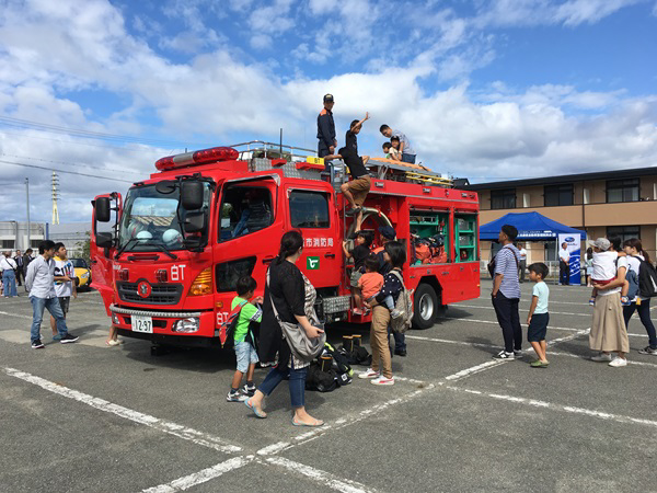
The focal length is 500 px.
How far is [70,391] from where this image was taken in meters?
5.87

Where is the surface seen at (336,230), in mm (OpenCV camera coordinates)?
(125, -242, 7656)

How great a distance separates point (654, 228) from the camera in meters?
28.4

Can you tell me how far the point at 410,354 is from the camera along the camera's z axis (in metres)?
7.55

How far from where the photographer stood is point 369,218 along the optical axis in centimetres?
865

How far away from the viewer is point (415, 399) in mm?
5375

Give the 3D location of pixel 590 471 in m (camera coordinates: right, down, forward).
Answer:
(1.91, 1.64, 3.65)

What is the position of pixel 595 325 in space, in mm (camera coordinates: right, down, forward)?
(3698, 1101, 6957)

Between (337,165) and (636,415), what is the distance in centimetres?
525

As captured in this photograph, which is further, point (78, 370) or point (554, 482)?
point (78, 370)

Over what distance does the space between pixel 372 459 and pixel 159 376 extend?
366 centimetres

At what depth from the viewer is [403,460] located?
384 cm

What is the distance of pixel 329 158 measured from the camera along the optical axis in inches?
315

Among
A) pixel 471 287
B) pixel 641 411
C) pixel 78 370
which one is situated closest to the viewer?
pixel 641 411

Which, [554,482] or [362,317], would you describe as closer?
[554,482]

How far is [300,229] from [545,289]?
337 cm

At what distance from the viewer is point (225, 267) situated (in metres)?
6.30

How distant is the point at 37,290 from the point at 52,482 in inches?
221

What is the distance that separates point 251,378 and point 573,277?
1929 centimetres

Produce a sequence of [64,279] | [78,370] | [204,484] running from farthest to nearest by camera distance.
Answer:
[64,279]
[78,370]
[204,484]

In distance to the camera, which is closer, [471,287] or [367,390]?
[367,390]

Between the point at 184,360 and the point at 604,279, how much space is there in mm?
6006

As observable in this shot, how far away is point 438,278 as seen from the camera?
9742mm
